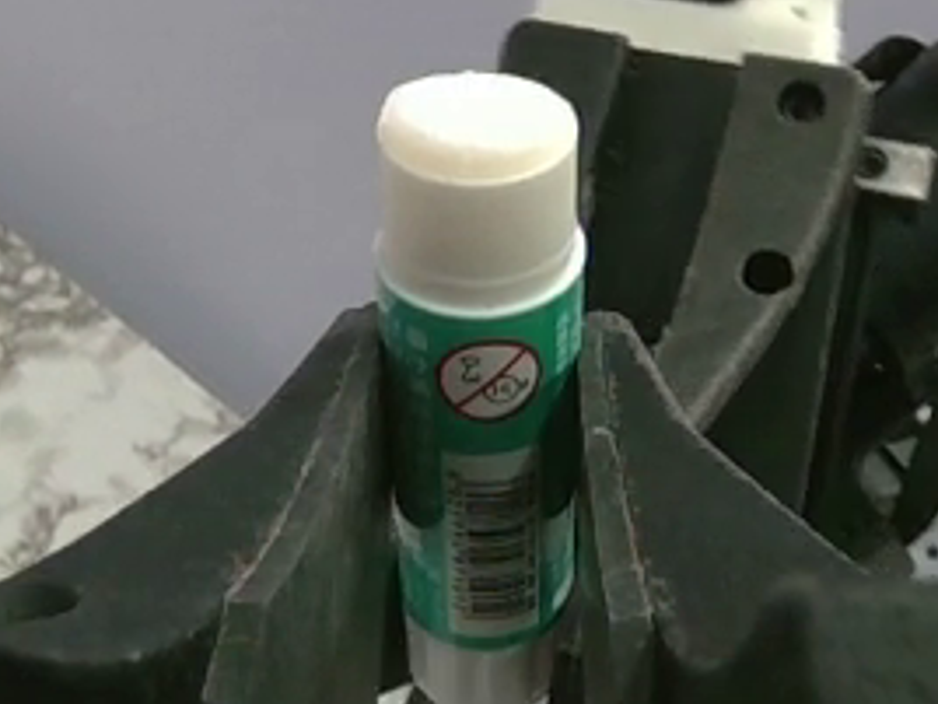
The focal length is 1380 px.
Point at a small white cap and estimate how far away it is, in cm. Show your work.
Position in the image: (481, 145)
Endpoints: (479, 75), (479, 306)
Apparent size = 306 − 75 = 231 px
Real size ≈ 2.0 cm
Distance = focal length × real size / apparent size = 1380 × 2.0 / 231 = 11.9 cm
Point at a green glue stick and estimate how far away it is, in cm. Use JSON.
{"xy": [481, 243], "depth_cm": 11.8}
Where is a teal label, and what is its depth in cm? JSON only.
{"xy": [481, 401], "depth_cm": 12.8}
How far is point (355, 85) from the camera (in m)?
0.812
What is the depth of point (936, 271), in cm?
30.4
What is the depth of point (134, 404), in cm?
78.8
